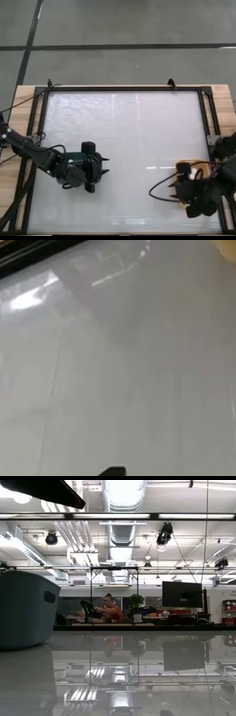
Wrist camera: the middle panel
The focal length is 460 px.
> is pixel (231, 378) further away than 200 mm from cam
yep
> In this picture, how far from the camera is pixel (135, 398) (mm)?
399
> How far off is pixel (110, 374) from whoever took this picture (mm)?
436
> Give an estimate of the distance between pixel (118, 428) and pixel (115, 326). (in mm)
128
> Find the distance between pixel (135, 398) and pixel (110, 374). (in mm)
48
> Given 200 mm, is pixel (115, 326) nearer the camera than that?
nope
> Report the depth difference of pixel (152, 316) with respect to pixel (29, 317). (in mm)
-123
